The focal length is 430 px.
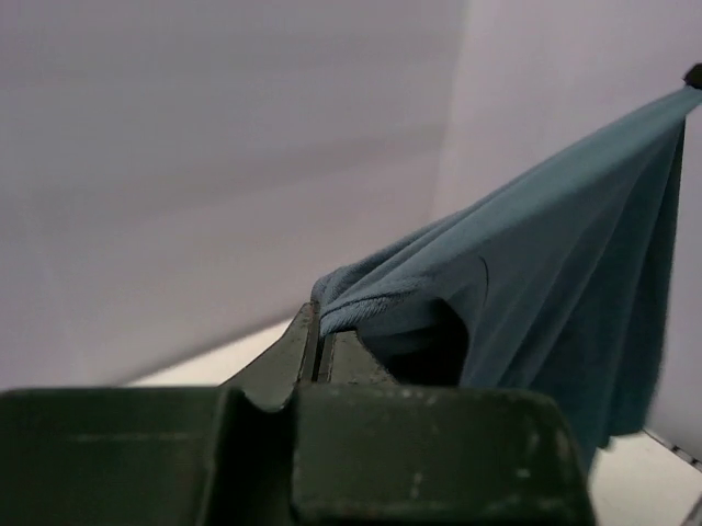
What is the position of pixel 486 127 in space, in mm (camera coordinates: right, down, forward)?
(304, -295, 906)

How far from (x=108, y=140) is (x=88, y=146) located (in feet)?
0.084

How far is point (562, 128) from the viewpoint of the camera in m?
0.785

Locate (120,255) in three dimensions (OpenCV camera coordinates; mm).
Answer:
(-344, -18, 662)

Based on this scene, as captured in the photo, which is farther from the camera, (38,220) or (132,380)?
(132,380)

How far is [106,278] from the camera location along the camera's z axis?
66.5cm

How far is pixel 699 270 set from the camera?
2.223 ft

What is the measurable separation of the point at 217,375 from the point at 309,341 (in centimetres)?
77.0

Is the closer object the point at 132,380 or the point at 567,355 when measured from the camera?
the point at 567,355

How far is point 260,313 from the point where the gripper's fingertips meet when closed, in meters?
0.779

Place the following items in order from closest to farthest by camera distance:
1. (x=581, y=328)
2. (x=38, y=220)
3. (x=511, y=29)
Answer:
(x=581, y=328)
(x=38, y=220)
(x=511, y=29)

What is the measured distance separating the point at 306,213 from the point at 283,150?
0.143 meters

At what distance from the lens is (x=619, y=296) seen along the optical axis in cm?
25.4

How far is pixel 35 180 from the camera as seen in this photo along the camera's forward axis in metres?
0.547

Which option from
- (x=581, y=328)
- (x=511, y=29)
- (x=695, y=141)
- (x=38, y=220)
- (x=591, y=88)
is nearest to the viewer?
(x=581, y=328)

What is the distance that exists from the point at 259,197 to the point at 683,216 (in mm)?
699

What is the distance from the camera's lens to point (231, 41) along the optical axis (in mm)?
617

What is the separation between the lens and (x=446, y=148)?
1.004 meters

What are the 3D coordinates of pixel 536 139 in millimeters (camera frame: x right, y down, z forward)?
(376, -247, 828)

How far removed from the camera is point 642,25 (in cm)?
65.3

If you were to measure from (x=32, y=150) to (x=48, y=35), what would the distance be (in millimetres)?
137

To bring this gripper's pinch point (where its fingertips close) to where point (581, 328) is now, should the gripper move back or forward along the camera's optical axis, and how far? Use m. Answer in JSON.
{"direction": "forward", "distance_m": 0.110}

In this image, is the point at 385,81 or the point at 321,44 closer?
the point at 321,44

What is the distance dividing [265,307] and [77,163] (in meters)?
0.447

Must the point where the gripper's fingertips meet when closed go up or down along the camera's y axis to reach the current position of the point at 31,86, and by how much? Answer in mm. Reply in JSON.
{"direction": "up", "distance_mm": 230}

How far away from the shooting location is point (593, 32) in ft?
2.306

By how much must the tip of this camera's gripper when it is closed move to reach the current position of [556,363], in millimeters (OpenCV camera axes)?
(137, 43, 114)
